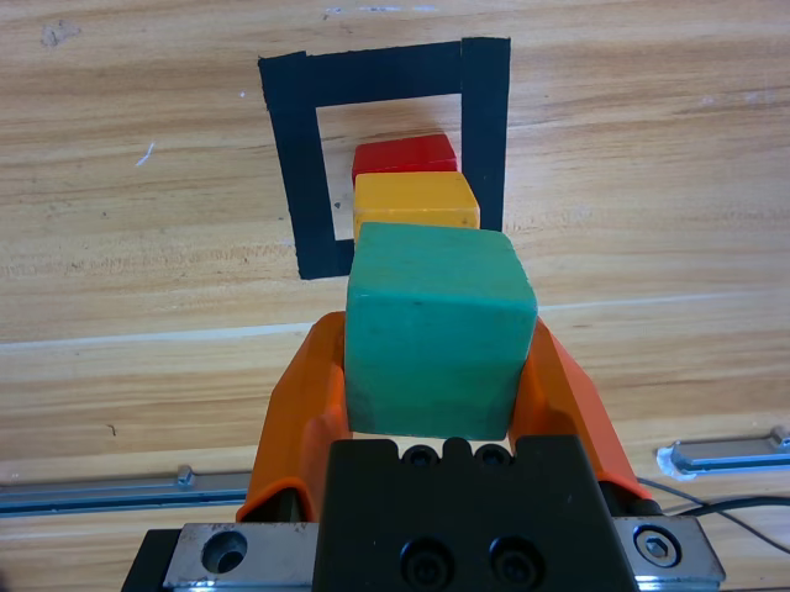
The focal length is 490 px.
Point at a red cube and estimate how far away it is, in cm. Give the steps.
Position in the image: (404, 156)
Edge pixels: (353, 166), (452, 150)
Span in pixels = sqrt((452 - 353)^2 + (166 - 150)^2) = 100 px
True span: about 3.9 cm
Distance from the camera = focal length * true span / span in pixels = 490 * 3.9 / 100 = 19.1 cm
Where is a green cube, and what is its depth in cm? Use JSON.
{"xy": [437, 327], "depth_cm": 10.3}
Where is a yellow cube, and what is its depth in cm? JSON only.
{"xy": [414, 204], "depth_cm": 14.8}
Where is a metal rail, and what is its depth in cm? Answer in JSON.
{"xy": [728, 458], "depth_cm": 30.7}
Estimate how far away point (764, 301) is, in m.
0.261
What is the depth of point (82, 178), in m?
0.220
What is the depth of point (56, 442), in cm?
30.8
